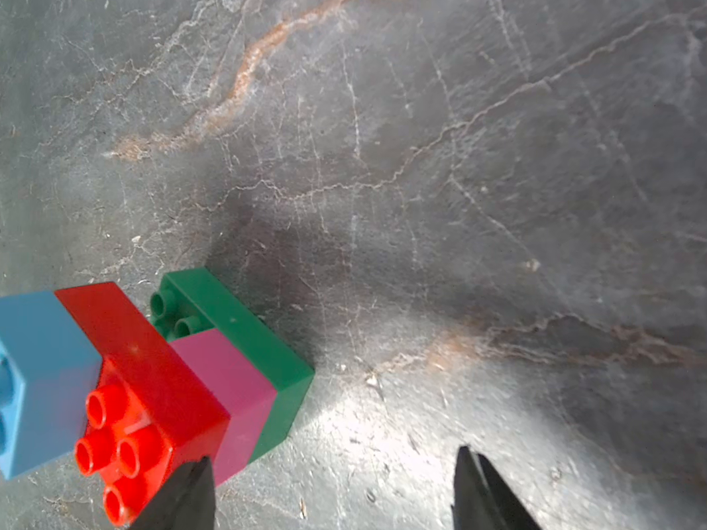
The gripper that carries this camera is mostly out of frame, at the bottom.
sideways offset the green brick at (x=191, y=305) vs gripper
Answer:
53mm to the left
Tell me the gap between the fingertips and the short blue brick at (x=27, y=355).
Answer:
84mm
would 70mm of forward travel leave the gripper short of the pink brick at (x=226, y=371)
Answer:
no
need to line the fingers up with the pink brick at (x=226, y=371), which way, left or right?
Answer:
left
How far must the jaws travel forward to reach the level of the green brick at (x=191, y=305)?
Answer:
70mm
